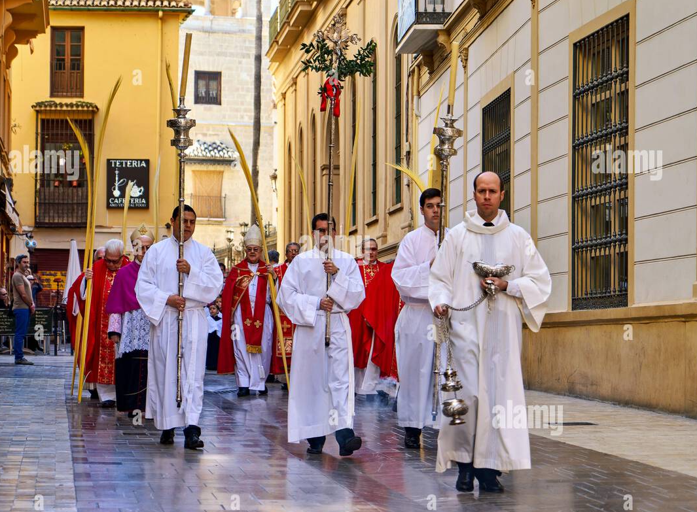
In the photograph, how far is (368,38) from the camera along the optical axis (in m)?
30.3

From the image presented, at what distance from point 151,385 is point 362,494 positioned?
3.30 m

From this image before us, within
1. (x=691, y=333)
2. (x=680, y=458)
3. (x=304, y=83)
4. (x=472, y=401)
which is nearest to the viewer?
(x=472, y=401)

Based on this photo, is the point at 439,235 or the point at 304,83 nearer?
the point at 439,235

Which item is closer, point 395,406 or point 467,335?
point 467,335

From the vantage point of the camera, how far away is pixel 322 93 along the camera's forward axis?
1397 cm

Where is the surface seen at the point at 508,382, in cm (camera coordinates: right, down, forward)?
(97, 76, 750)

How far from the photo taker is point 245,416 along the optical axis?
1275 centimetres

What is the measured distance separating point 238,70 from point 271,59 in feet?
45.2

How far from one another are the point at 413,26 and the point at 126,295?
1124 cm

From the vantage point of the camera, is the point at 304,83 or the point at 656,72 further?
the point at 304,83

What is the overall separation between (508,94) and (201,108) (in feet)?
131

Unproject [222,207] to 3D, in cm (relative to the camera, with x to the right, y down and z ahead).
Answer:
(-565, -216, 5568)

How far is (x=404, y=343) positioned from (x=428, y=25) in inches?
502

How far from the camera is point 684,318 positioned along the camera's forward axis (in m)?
11.7

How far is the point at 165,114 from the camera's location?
4131 cm

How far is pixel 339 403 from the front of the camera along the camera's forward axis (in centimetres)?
952

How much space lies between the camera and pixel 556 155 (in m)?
15.7

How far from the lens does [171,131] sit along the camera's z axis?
4096cm

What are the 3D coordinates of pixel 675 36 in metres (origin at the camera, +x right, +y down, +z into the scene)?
(3.19, -2.15, 12.23)

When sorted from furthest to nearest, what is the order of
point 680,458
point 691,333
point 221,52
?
point 221,52 → point 691,333 → point 680,458

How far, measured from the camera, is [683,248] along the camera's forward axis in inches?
472

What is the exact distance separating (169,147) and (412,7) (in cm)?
2050
